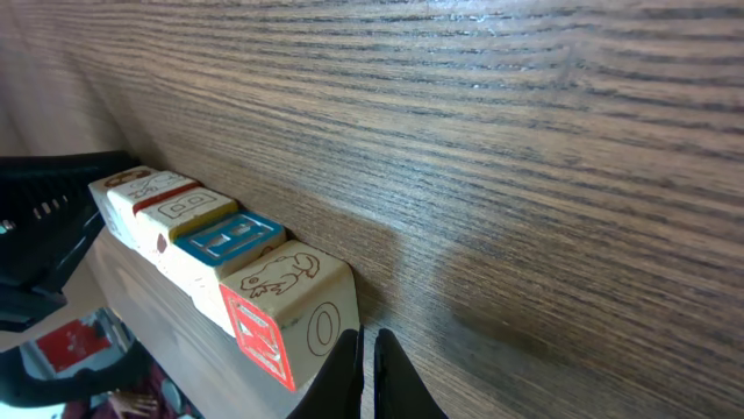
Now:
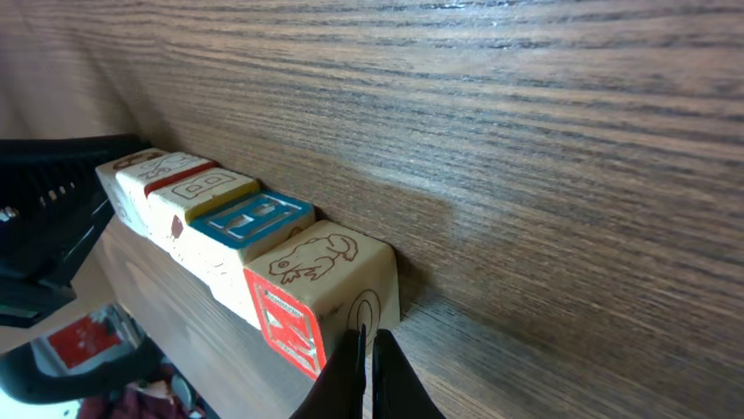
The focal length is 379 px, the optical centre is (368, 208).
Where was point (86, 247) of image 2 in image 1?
[78, 256]
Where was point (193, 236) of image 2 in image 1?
[176, 253]
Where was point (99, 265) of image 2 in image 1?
[90, 271]
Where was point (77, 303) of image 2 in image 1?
[67, 308]
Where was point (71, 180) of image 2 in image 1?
[64, 194]
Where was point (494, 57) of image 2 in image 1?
[417, 121]
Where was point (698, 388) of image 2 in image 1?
[580, 390]
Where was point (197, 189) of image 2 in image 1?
[180, 208]
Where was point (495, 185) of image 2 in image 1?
[425, 221]
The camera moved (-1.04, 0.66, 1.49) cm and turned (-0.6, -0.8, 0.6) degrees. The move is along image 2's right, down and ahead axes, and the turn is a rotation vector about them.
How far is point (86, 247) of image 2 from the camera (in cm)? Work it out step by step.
Match in image 1: (78, 256)
Lens distortion: small
Corrected for the turn = (78, 256) rotated by (0.6, 0.8, -0.6) degrees = (87, 254)
Parallax in y = 254 − 247 = 7 px, too small to triangulate
Depth by eye ≈ 18.7 cm
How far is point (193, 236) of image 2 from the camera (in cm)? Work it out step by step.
Match in image 1: (176, 253)
Lens distortion: small
Corrected for the turn = (176, 253) rotated by (0.6, 0.8, -0.6) degrees = (183, 251)
Parallax in y = 251 − 236 = 15 px
Pixels from centre = 251 − 208 = 43 px
Depth = (focal length × move down − pixels from centre × move ahead) / parallax = (379 × 0.66 − 43 × 1.49) / 15 = (250.14 − 64.07) / 15 = 186.07 / 15 = 12.4 cm
